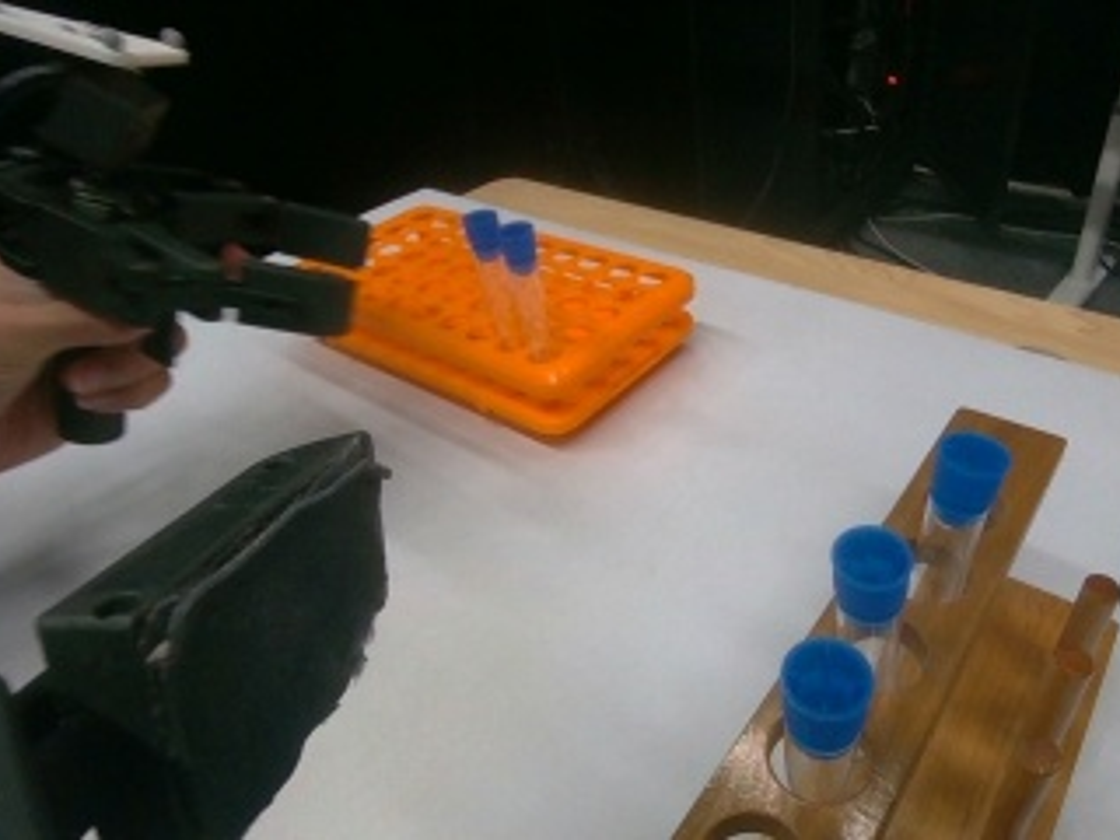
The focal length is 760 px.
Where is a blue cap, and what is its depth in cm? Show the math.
Pixel: (827, 670)
Edges: (827, 638), (827, 757)
Span in pixels = 757 − 638 = 119 px
True span ≈ 2.1 cm
Depth = focal length × true span ÷ span in pixels = 760 × 2.1 ÷ 119 = 13.4 cm
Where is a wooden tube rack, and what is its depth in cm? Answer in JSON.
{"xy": [957, 778], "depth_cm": 22.6}
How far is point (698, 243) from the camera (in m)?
0.61
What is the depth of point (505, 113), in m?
1.62
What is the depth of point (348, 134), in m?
1.30
